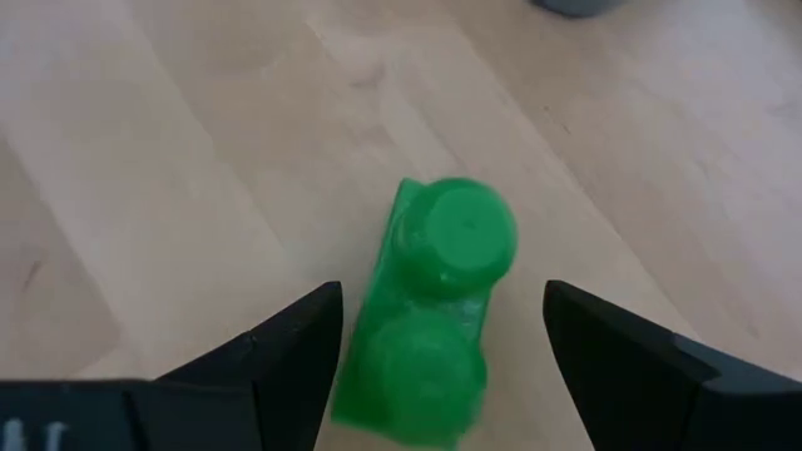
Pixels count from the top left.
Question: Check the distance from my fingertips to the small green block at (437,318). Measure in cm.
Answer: 2.0

